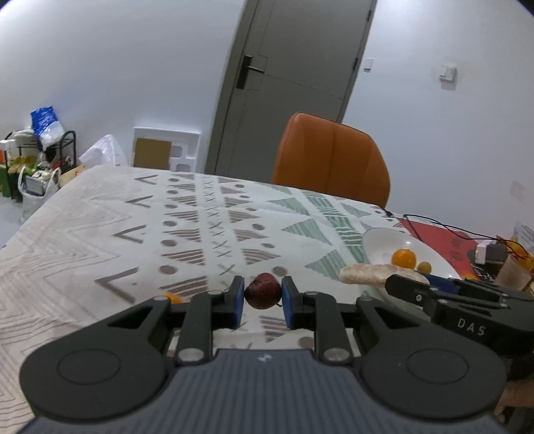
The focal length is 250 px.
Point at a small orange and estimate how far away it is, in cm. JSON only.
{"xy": [403, 258], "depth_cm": 33.4}
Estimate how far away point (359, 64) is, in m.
1.44
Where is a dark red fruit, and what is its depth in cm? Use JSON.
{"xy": [264, 291], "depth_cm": 13.1}
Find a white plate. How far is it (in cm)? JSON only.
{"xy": [380, 241], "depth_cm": 37.5}
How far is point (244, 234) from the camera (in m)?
0.33
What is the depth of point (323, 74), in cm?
146.7
